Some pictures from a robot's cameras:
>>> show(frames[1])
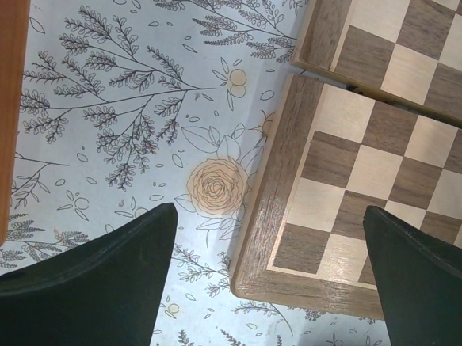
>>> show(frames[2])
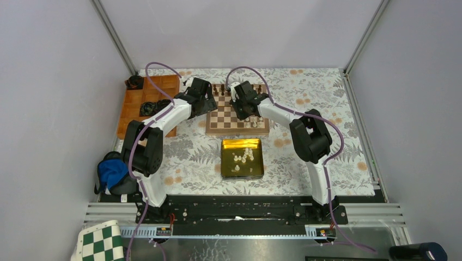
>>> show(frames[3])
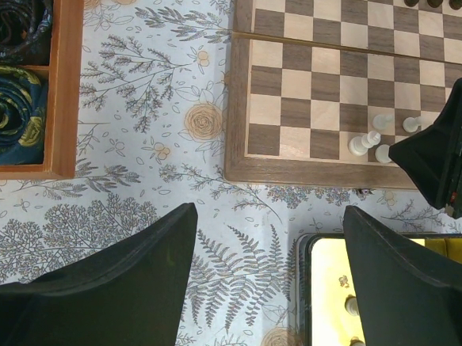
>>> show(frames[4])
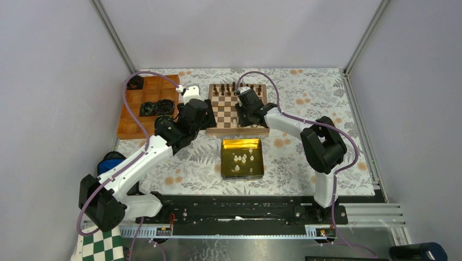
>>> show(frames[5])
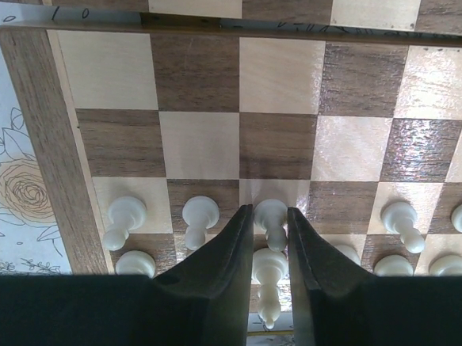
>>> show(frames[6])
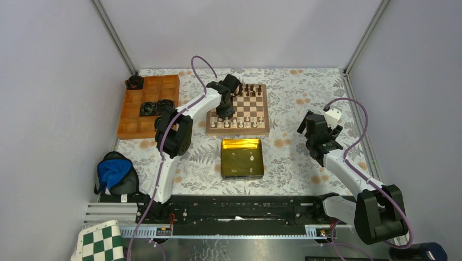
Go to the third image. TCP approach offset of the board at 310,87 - 20.6 centimeters
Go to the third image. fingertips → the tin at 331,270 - 22.3 centimeters
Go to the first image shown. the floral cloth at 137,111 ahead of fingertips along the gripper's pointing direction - 7.9 centimeters
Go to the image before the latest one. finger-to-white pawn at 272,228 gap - 0.7 centimeters
